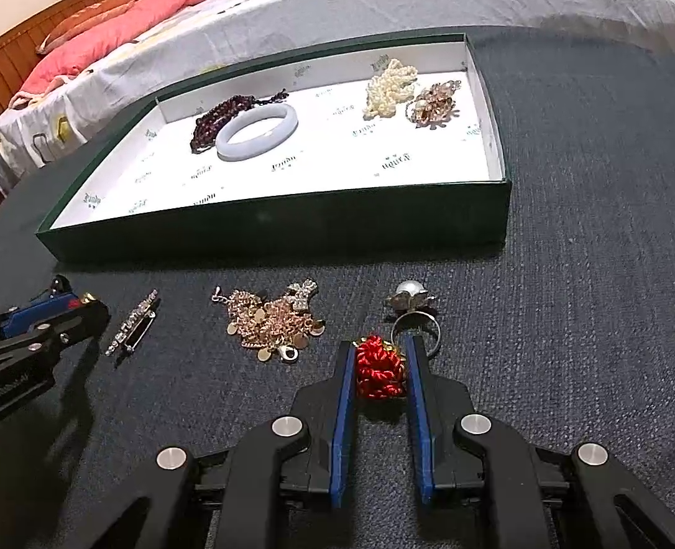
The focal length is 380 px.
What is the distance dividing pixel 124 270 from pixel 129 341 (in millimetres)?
67

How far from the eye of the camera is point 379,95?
260mm

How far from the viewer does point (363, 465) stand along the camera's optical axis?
11.7cm

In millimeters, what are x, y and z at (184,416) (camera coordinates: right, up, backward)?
(-66, -61, -146)

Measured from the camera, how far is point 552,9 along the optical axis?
347mm

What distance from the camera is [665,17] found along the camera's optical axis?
0.277m

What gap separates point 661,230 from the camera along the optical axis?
0.137 m

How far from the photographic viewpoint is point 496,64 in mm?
300

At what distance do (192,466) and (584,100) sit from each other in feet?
1.060

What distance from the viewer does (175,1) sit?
1.225 m

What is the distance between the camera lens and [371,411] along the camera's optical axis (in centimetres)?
12.9

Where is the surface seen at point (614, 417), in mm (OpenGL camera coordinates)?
(93, -51, -98)

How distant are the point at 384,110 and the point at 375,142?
0.123 ft

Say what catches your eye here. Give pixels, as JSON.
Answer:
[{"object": "red knotted cord charm", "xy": [376, 372]}, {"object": "pearl ring", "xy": [413, 301]}]

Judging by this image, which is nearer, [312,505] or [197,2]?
[312,505]

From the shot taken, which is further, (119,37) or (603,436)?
(119,37)

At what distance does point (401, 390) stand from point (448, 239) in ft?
0.250
